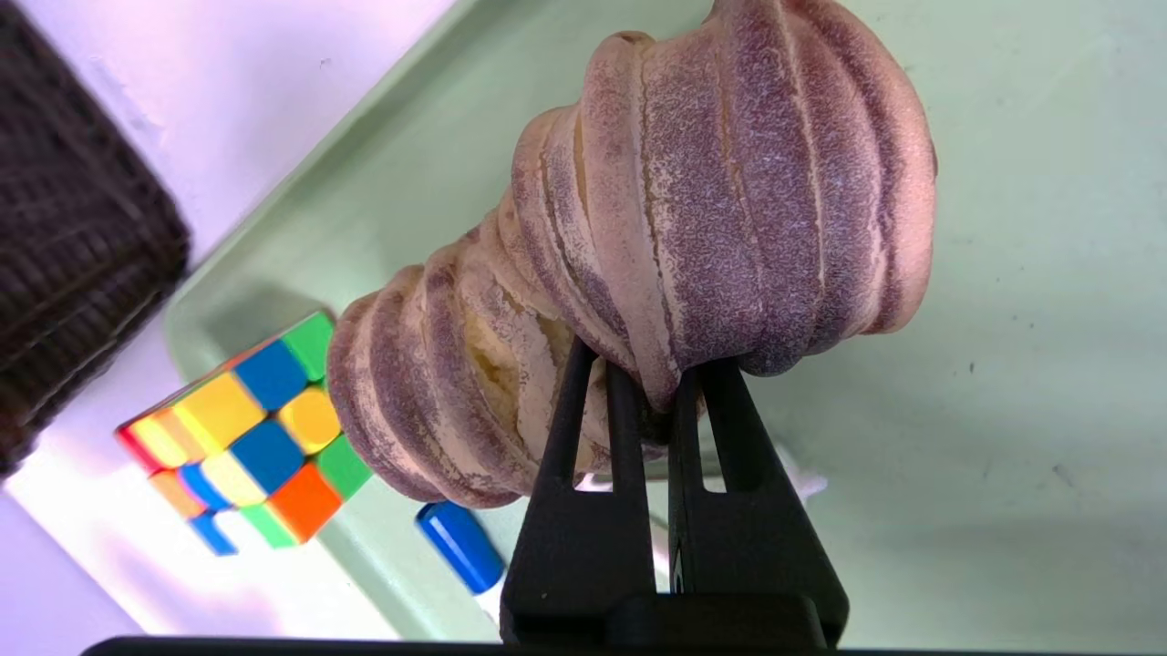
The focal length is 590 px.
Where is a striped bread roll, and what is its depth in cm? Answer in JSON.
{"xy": [728, 182], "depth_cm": 8.0}
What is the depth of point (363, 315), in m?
0.129
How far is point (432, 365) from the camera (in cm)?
11.4
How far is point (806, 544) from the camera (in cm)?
7.2
